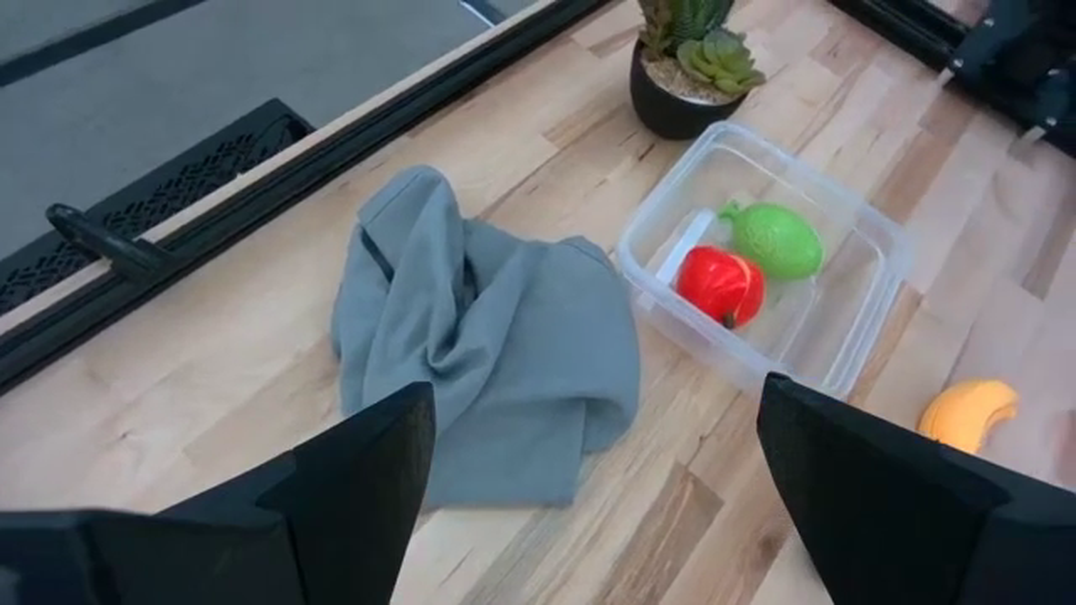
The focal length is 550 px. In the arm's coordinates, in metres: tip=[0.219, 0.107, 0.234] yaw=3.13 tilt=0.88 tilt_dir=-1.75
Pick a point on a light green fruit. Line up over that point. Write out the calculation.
Light green fruit: pixel (775, 237)
Where the gripper would land: (480, 544)
Offset right in the picture ≈ 0.201 m
Offset up in the picture ≈ 0.205 m
Picture right, in the arm's axes = (cos(yaw), sin(yaw)) = (cos(3.13), sin(3.13)) = (-1.000, 0.012)
Picture up, in the arm's axes = (-sin(yaw), cos(yaw)) = (-0.012, -1.000)
Move = offset right · picture right + offset up · picture up = 0.201 · (-1.000, 0.012) + 0.205 · (-0.012, -1.000) = (-0.203, -0.203) m
Goal = tip + move = (0.219, 0.107) + (-0.203, -0.203) = (0.016, -0.096) m
Distance to move = √((-0.203)² + (-0.203)²) = 0.287 m
Lined up already (within 0.02 m)? 0.287 ≥ 0.02, so no
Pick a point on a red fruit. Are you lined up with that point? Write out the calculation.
Red fruit: pixel (718, 279)
Where the gripper would land: (480, 544)
Offset right in the picture ≈ 0.142 m
Offset up in the picture ≈ 0.157 m
Picture right, in the arm's axes = (cos(yaw), sin(yaw)) = (cos(3.13), sin(3.13)) = (-1.000, 0.012)
Picture up, in the arm's axes = (-sin(yaw), cos(yaw)) = (-0.012, -1.000)
Move = offset right · picture right + offset up · picture up = 0.142 · (-1.000, 0.012) + 0.157 · (-0.012, -1.000) = (-0.144, -0.155) m
Goal = tip + move = (0.219, 0.107) + (-0.144, -0.155) = (0.075, -0.048) m
Distance to move = √((-0.144)² + (-0.155)²) = 0.212 m
Lined up (within 0.02 m)? 0.212 ≥ 0.02, so no
